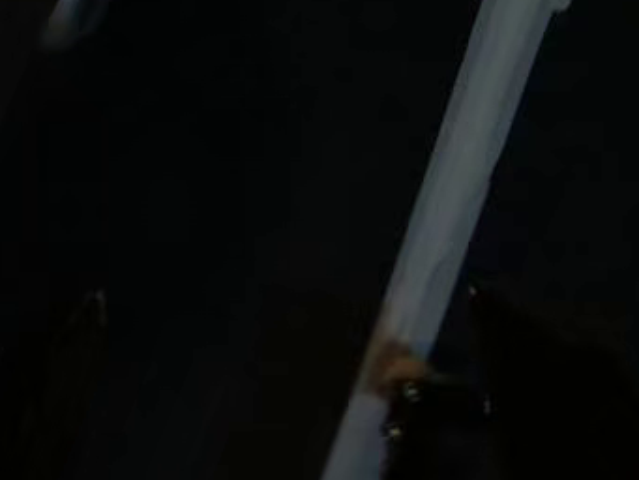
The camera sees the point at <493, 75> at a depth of 23.8 in.
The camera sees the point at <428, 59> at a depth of 23.8 in.
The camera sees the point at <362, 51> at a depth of 23.6 in.
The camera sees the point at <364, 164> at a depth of 24.7 in.
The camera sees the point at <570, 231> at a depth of 25.2 in.
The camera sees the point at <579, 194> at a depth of 24.8 in.
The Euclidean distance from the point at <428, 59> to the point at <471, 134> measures 2.8 in.
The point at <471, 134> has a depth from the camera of 24.7 in.
